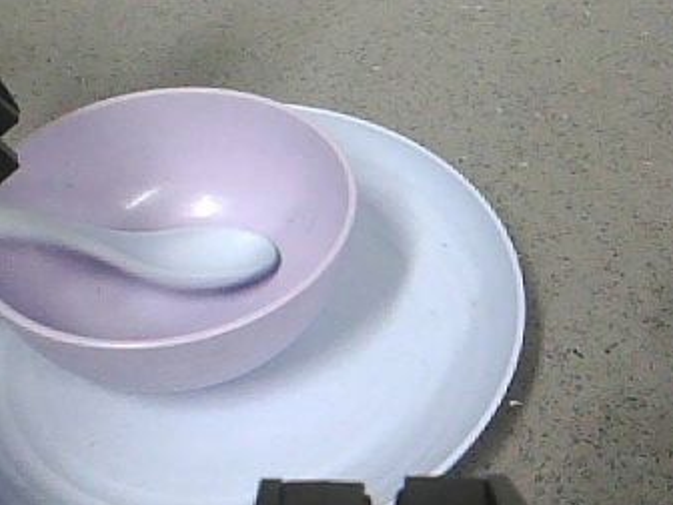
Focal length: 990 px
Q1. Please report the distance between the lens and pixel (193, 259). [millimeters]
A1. 394

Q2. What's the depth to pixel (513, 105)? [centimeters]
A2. 48.7

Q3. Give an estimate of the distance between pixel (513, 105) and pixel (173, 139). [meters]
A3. 0.178

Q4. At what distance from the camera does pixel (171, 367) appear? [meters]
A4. 0.305

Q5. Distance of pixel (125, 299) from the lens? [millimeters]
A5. 383

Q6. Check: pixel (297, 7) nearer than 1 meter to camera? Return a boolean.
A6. True

